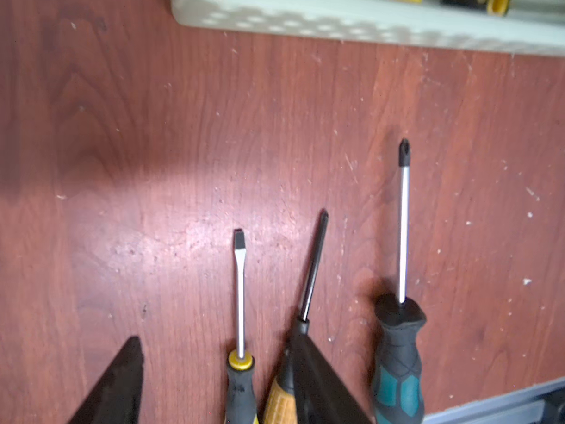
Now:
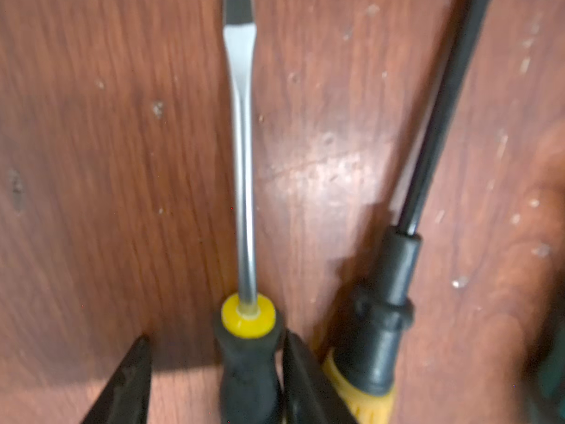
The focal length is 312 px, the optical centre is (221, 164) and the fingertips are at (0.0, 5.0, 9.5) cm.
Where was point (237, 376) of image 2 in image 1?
[235, 389]
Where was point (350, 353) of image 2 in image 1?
[283, 375]
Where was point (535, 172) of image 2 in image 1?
[354, 289]
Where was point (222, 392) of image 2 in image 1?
[228, 397]
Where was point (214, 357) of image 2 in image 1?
[220, 385]
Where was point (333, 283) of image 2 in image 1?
[275, 342]
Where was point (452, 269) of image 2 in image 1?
[327, 332]
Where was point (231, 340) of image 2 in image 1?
[234, 371]
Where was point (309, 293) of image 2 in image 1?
[265, 348]
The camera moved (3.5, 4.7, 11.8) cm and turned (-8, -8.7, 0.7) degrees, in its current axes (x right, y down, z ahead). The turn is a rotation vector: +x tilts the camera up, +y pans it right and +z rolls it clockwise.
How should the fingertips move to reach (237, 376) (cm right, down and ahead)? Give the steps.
In image 1: (235, 389)
Lens distortion: small
Corrected for the turn = (235, 389) rotated by (8, 8.7, -0.7) degrees = (282, 331)
Shift in x = 282 - 237 = 45 px
Pixels from centre = 282 - 221 = 61 px
Depth = (focal length * move right - pixels from centre * move ahead) / shift = (312 * 3.5 - 61 * 11.8) / 45 = (1092 - 719.8) / 45 = 372.2 / 45 = 8.3 cm
Right of the camera ≈ 0.4 cm
Down from the camera ≈ 5.3 cm
Offset = (right, down, depth) - fingertips = (0.4, 5.3, 8.3) - (0.0, 5.0, 9.5) = (0.4, 0.3, -1.2) cm
Would closing now pinch that exact spot? yes
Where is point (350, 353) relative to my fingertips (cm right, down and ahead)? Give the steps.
In image 1: (283, 375)
Lens distortion: small, but non-square pixels can throw off triangulation
Estimated depth ≈ 9.1 cm
Right of the camera ≈ 3.8 cm
Down from the camera ≈ 5.1 cm
Offset = (right, down, depth) - fingertips = (3.8, 5.1, 9.1) - (0.0, 5.0, 9.5) = (3.8, 0.1, -0.4) cm
Would closing now pinch that exact spot? maybe
